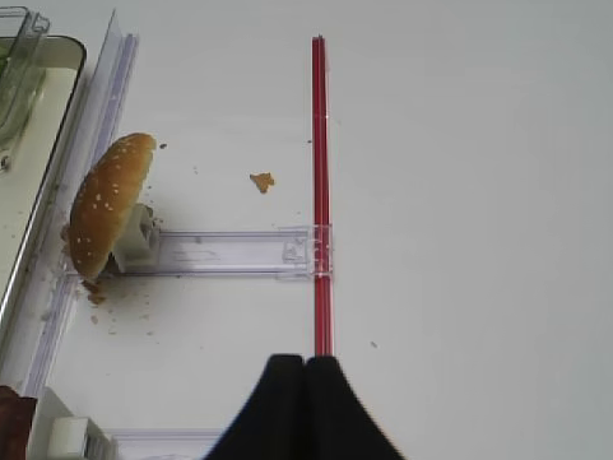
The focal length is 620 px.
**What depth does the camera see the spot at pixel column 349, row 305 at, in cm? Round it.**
around 38 centimetres

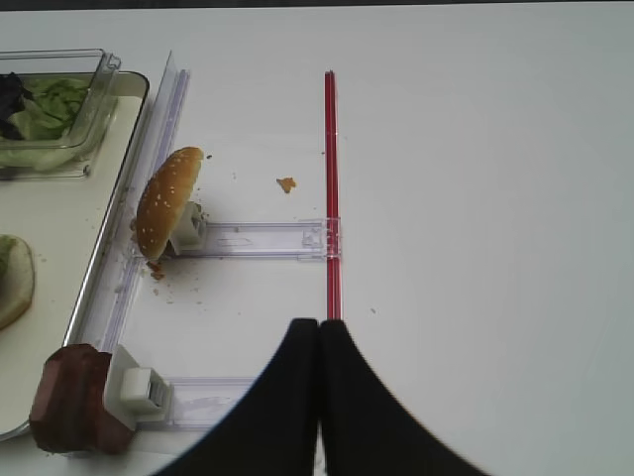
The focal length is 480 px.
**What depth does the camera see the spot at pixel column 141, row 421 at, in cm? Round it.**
around 32 centimetres

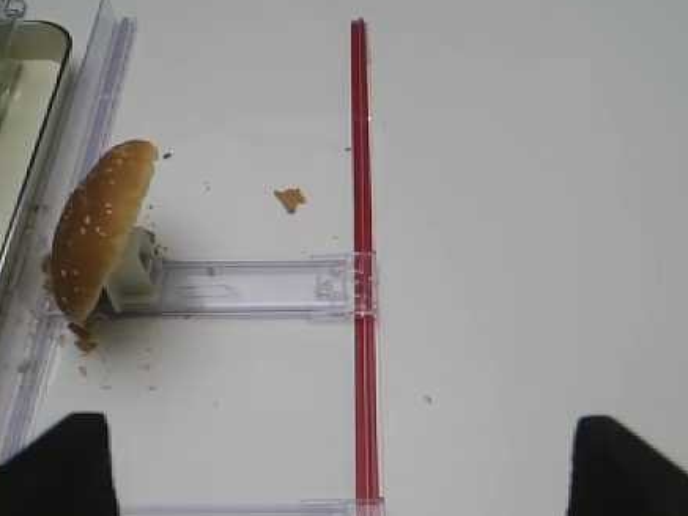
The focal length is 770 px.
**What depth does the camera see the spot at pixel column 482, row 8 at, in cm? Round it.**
around 55 centimetres

